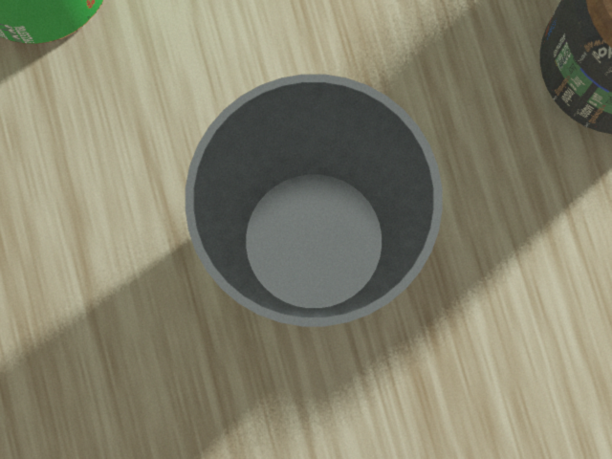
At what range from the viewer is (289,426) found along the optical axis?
1.710 feet

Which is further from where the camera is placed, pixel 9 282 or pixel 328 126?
pixel 9 282

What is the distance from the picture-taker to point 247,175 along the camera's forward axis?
1.643 feet

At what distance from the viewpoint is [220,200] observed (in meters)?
0.48

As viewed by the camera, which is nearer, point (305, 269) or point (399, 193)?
point (399, 193)

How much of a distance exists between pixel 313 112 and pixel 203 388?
0.424ft

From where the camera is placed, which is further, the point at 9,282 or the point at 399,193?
the point at 9,282

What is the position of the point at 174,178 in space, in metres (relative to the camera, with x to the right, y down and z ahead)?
(-0.056, -0.022, 0.540)

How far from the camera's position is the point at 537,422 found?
521 mm

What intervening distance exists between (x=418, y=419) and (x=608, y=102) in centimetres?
14.9

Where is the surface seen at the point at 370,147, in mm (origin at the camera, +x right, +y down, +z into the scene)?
(25, -32, 487)

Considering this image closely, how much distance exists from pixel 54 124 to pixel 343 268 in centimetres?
14.0

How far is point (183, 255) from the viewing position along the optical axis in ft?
1.75

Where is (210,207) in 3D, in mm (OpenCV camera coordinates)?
(-35, -8, 467)

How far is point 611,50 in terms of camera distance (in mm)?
462

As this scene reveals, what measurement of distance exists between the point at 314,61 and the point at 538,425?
0.18 meters

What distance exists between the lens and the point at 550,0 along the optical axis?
55.2 cm

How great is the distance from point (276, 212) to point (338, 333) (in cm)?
5.7

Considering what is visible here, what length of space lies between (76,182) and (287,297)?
103 mm

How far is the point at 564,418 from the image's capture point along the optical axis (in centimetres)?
52.1

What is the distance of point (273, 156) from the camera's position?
1.656 feet
